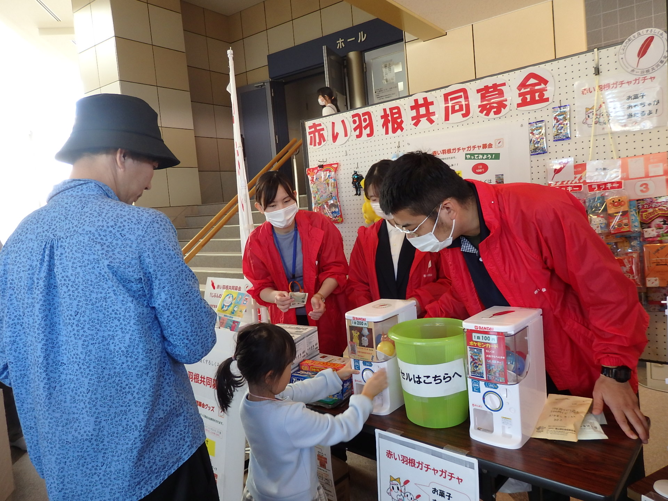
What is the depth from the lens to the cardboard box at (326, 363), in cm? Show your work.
Edge pixels: (299, 364), (349, 360)
Real size across the line of sight ≈ 18.2 cm
Size in pixels = √((349 - 299)² + (364 - 360)²) = 50 px
Focal length ≈ 430 px
Distance = focal length · real size / size in pixels = 430 · 18.2 / 50 = 156.5 cm
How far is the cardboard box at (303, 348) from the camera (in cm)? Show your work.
Edge pixels: (294, 324), (294, 368)
Real size across the line of sight ≈ 16.6 cm
Size in pixels = 368 - 324 = 44 px
Distance = focal length · real size / size in pixels = 430 · 16.6 / 44 = 162.2 cm
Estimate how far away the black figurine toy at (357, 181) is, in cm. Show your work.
Edge pixels: (358, 173), (355, 194)
Real size across the line of sight ≈ 14.6 cm
Size in pixels = √((358 - 355)² + (194 - 173)²) = 21 px
Distance = focal length · real size / size in pixels = 430 · 14.6 / 21 = 299.0 cm
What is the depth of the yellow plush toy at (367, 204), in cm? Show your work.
Edge pixels: (360, 181), (377, 220)
Real size across the line of sight ≈ 24.9 cm
Size in pixels = √((377 - 360)² + (220 - 181)²) = 43 px
Distance = focal length · real size / size in pixels = 430 · 24.9 / 43 = 249.0 cm
